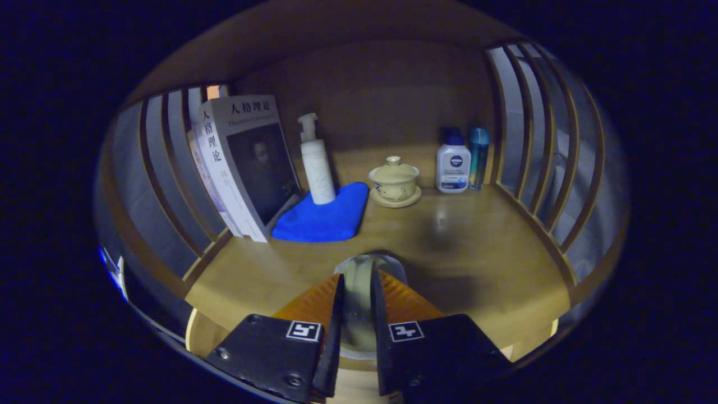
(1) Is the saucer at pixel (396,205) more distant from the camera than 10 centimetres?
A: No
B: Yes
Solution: B
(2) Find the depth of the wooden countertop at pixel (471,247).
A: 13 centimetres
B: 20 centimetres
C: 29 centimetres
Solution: B
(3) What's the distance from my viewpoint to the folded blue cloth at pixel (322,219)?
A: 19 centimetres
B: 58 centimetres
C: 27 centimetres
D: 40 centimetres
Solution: C
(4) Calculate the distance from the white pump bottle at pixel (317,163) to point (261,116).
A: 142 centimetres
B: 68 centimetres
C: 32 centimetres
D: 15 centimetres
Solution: D
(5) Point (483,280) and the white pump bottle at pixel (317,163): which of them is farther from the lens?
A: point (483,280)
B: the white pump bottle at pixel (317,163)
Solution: B
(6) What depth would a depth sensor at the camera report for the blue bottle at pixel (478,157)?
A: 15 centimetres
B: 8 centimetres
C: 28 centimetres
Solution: C
